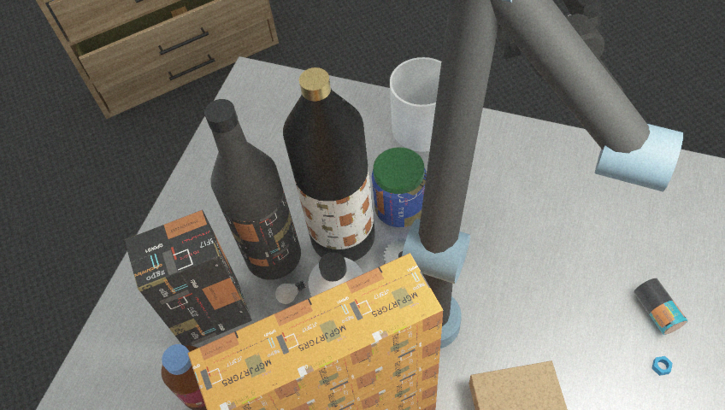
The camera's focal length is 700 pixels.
> What's the z-distance of the nut at (665, 362) from the camera in cm? Roughly is fine.
82 cm.
> what depth is the box at (187, 278) at
I need it in cm. Roughly is fine.
75 cm.
> Quick one: depth of the bottle at (330, 168) in cm? Roughly is fine.
74 cm.
> Estimate the distance from the camera to the spot at pixel (344, 203). I need it in cm. Roughly is fine.
80 cm.
> From where the camera is, is the spot at pixel (312, 225) the more distant one compared to the spot at pixel (391, 136)? Reply YES or NO.
NO.
